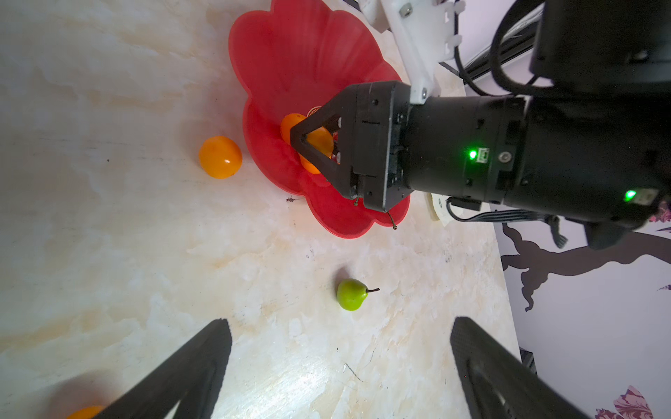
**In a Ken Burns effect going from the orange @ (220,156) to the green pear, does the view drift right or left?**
Right.

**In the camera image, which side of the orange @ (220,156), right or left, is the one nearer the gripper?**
Right.

